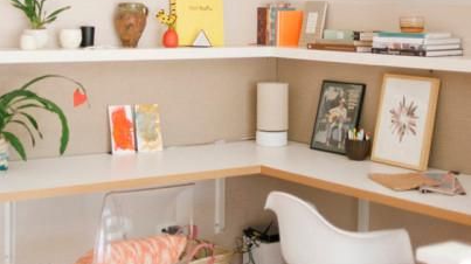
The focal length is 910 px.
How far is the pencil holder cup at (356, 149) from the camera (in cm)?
396.5
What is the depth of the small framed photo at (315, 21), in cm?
429.7
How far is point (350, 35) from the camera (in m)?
4.031
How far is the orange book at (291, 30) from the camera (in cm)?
441.4
